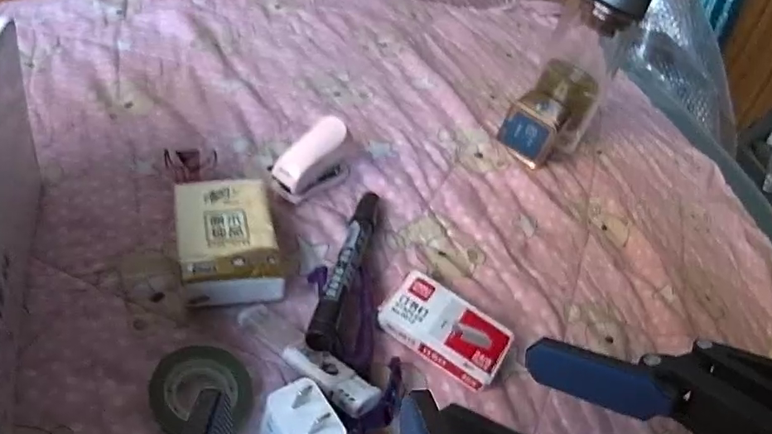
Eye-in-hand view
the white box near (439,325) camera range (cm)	26.2
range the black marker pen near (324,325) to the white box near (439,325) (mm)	67
